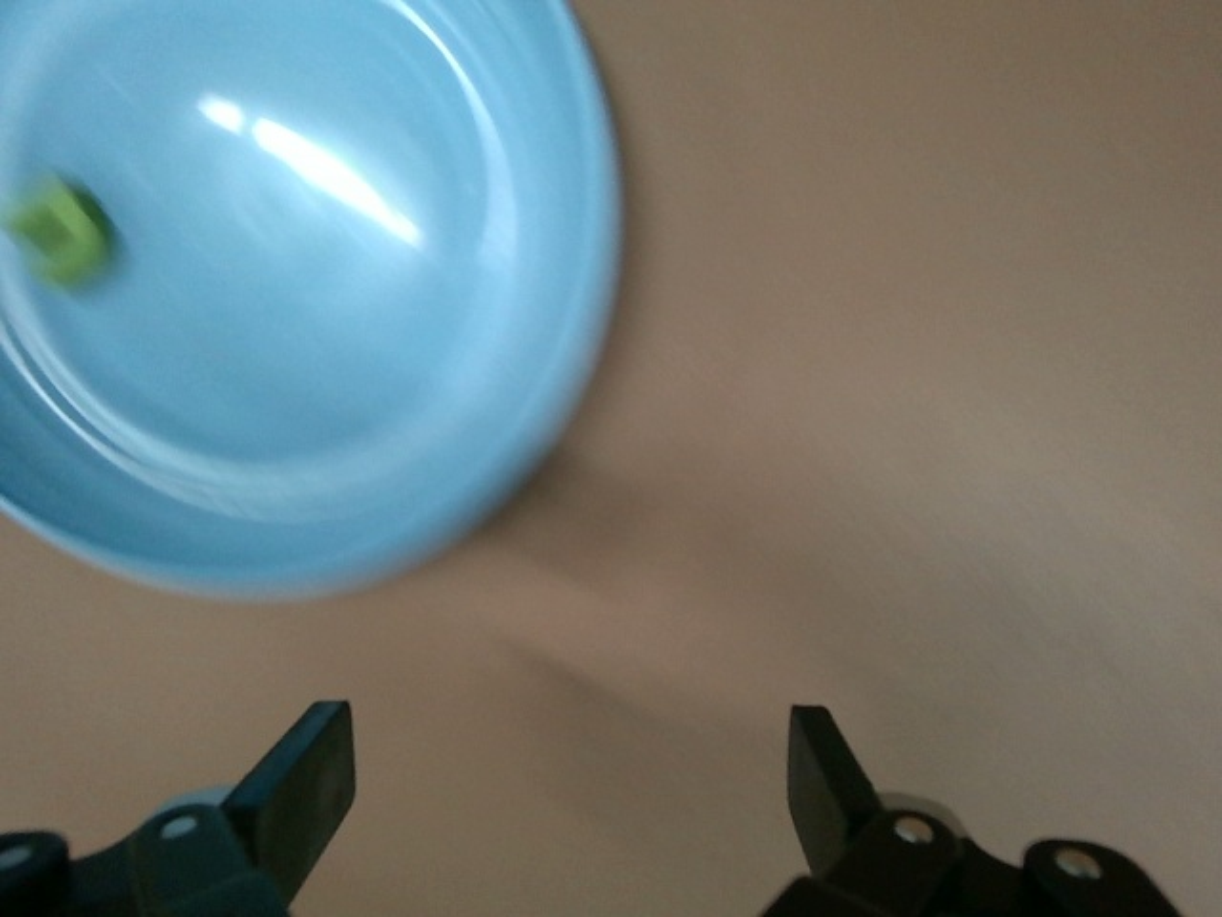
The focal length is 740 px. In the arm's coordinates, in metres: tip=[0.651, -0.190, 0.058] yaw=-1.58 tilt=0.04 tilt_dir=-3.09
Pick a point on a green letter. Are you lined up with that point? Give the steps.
Green letter: pixel (60, 226)
Going straight down, the gripper lands at: (582, 645)
Offset right in the image ≈ -0.139 m
Offset up in the image ≈ 0.124 m
Image right, in the arm's axes = (cos(yaw), sin(yaw)) = (cos(-1.58), sin(-1.58)) = (-0.009, -1.000)
Image up, in the arm's axes = (-sin(yaw), cos(yaw)) = (1.000, -0.009)
Move = offset right * image right + offset up * image up = -0.139 * (-0.009, -1.000) + 0.124 * (1.000, -0.009) = (0.125, 0.138) m
Goal = tip + move = (0.651, -0.190) + (0.125, 0.138) = (0.776, -0.052) m
Length of the move = sqrt(0.125^2 + 0.138^2) = 0.186 m
Lined up (within 0.02 m)? 0.186 >= 0.02, so no
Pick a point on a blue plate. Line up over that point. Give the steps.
Blue plate: pixel (287, 287)
Going straight down, the gripper lands at: (582, 645)
Offset right in the image ≈ -0.079 m
Offset up in the image ≈ 0.106 m
Image right, in the arm's axes = (cos(yaw), sin(yaw)) = (cos(-1.58), sin(-1.58)) = (-0.009, -1.000)
Image up, in the arm's axes = (-sin(yaw), cos(yaw)) = (1.000, -0.009)
Move = offset right * image right + offset up * image up = -0.079 * (-0.009, -1.000) + 0.106 * (1.000, -0.009) = (0.107, 0.078) m
Goal = tip + move = (0.651, -0.190) + (0.107, 0.078) = (0.758, -0.112) m
Length of the move = sqrt(0.107^2 + 0.078^2) = 0.132 m
Lined up to begin with (within 0.02 m)? 0.132 >= 0.02, so no
